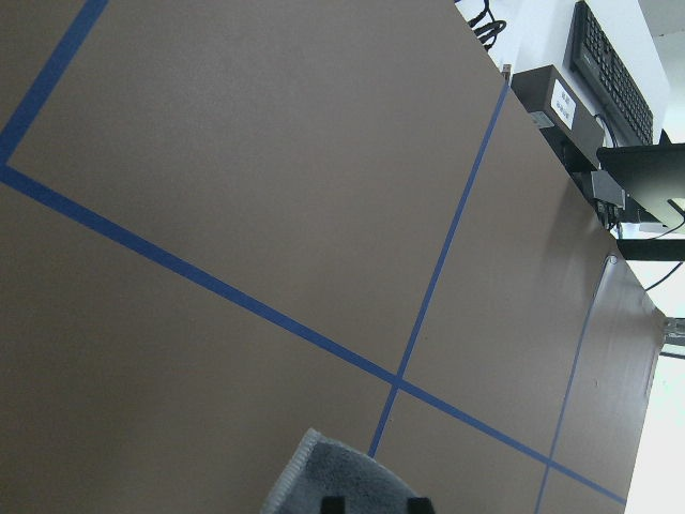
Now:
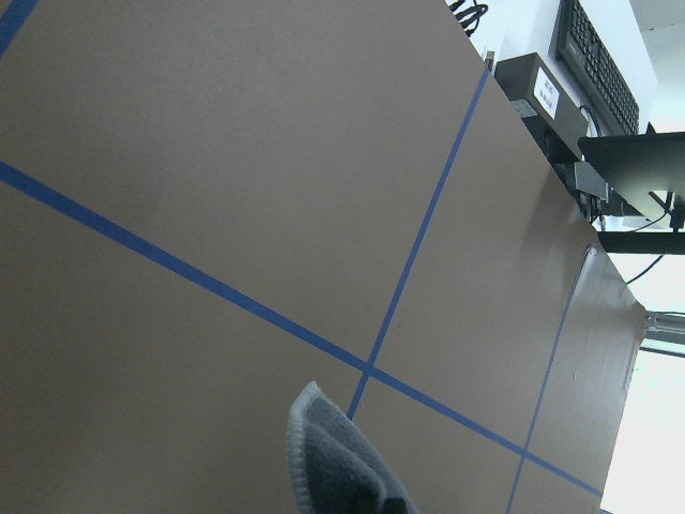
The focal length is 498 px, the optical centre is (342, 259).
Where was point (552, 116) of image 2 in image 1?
[569, 126]
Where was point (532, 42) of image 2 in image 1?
[547, 53]
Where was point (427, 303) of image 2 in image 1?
[452, 315]
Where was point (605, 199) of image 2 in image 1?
[622, 207]
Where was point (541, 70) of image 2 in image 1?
[557, 81]
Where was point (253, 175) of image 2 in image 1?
[286, 195]
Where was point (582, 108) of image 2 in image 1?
[597, 117]
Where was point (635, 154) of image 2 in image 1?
[653, 164]
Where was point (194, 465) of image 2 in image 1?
[234, 479]
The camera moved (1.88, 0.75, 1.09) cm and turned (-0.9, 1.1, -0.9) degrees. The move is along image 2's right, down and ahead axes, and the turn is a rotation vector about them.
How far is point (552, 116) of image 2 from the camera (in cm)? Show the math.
In image 1: (569, 126)
Lens distortion: small
With the camera's turn undone = (569, 126) rotated by (0.9, -1.1, 0.9) degrees = (561, 122)
Shift in x = 561 − 552 = 9 px, too small to triangulate
Depth by eye ≈ 83.1 cm
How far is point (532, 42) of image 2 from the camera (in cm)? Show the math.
In image 1: (547, 53)
Lens distortion: small
With the camera's turn undone = (547, 53) rotated by (0.9, -1.1, 0.9) degrees = (540, 49)
Shift in x = 540 − 532 = 8 px, too small to triangulate
Depth by eye ≈ 89.6 cm
